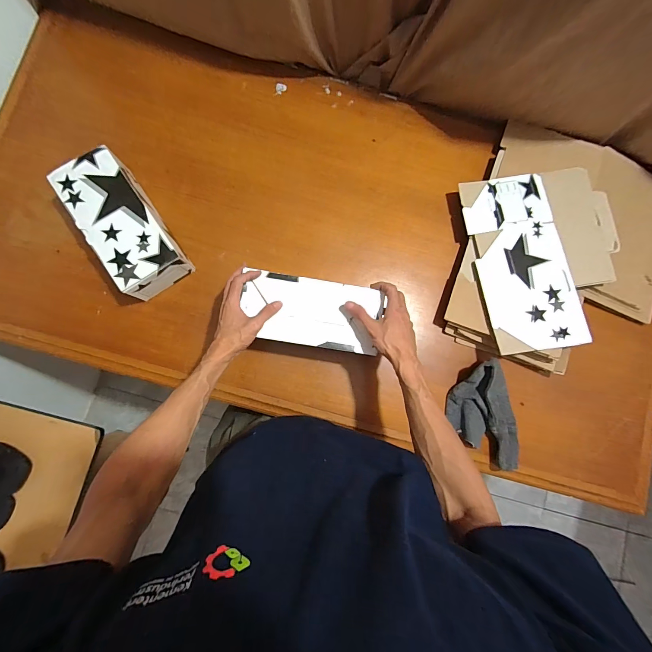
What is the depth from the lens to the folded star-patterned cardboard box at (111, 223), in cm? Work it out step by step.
Edge pixels: (75, 158), (163, 291)
True span across the line of sight ≈ 31.3 cm
Apparent span = √((163 − 75)² + (291 − 158)²) = 159 px
Focal length ≈ 320 px
Depth = focal length × true span ÷ apparent span = 320 × 31.3 ÷ 159 = 63.0 cm
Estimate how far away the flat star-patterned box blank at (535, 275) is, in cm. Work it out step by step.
Edge pixels: (492, 180), (547, 350)
True span across the line of sight ≈ 36.6 cm
Apparent span = √((547 − 492)² + (350 − 180)²) = 179 px
Depth = focal length × true span ÷ apparent span = 320 × 36.6 ÷ 179 = 65.4 cm
